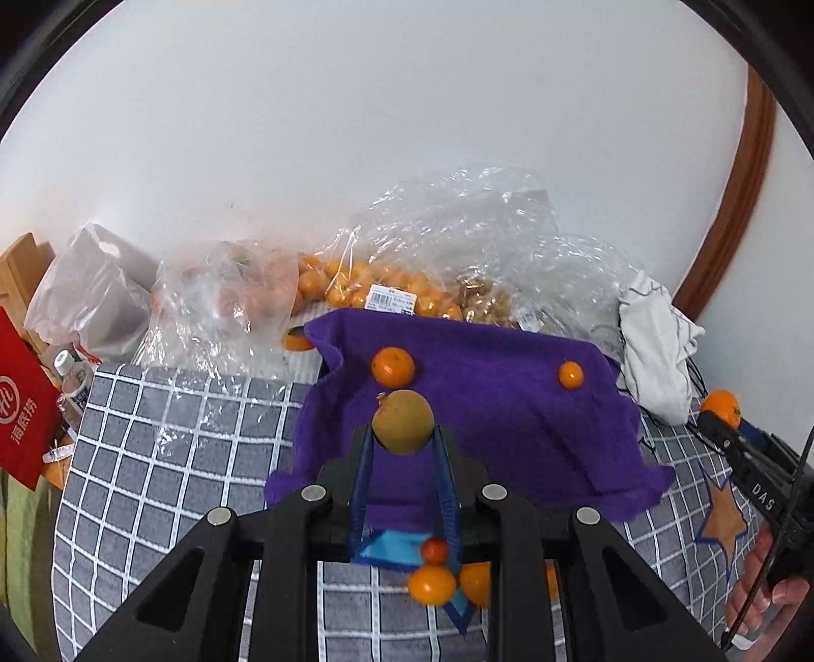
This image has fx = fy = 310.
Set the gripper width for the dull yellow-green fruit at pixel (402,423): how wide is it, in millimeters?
Approximately 23 millimetres
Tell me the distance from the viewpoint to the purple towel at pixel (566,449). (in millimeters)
Approximately 281 millimetres
